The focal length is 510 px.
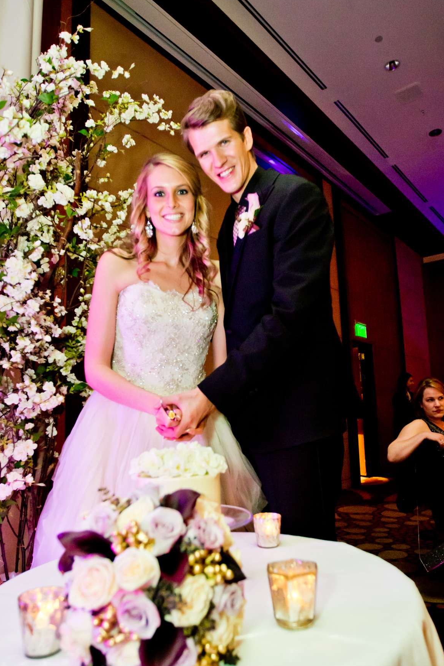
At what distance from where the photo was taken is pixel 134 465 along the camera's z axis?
1007 mm

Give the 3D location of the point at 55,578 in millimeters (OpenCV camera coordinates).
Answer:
(-346, 511, 1023)

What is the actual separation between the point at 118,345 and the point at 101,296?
21 cm

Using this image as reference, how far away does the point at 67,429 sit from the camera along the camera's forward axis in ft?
10.4

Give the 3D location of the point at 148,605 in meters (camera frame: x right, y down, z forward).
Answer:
(-0.10, 0.35, 0.64)

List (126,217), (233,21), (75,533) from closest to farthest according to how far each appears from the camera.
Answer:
(75,533)
(126,217)
(233,21)

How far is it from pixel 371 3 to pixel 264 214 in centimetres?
384

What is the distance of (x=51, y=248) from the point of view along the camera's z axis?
2.21 m

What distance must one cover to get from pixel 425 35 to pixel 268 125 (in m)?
1.70

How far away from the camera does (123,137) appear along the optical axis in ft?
12.0

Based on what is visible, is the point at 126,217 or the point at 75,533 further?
the point at 126,217

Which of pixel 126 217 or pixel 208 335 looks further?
pixel 126 217

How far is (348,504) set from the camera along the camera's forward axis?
243 inches

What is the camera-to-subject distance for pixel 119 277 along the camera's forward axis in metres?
2.04

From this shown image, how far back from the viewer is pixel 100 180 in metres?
2.68

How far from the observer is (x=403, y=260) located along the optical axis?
10982 millimetres

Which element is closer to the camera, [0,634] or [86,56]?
[0,634]

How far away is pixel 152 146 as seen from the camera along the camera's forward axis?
165 inches

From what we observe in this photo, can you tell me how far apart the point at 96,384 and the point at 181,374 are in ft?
1.15

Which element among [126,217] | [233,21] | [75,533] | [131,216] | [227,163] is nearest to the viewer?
[75,533]

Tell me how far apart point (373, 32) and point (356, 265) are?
4.08 m

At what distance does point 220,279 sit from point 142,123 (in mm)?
2532

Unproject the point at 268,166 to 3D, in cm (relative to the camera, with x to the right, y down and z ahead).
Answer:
(55, -201, 634)
